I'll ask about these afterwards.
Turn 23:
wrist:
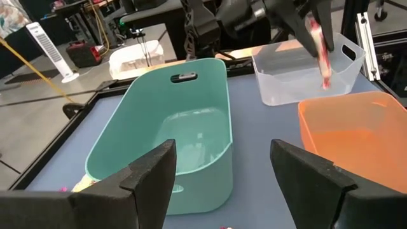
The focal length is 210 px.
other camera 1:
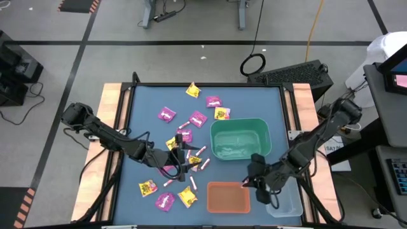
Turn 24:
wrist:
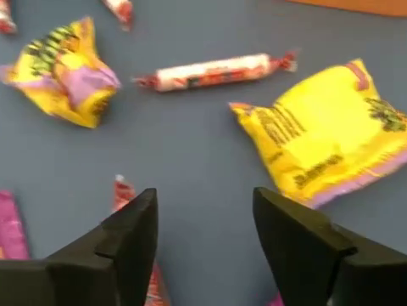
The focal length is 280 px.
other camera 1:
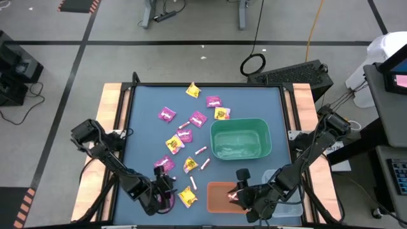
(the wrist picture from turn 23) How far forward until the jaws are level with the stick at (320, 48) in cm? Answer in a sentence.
Looking down the gripper's axis, the fingertips are behind the stick at (320, 48) by 15.4cm.
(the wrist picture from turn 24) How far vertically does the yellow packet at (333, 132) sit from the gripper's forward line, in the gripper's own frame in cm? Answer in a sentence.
To bring the jaws onto the yellow packet at (333, 132) vertically in the wrist view, the gripper should travel 2.3cm up.
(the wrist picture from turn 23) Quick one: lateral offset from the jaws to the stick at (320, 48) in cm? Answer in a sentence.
Centering the tool tip on the stick at (320, 48) calls for a sideways translation of 12.4cm right.
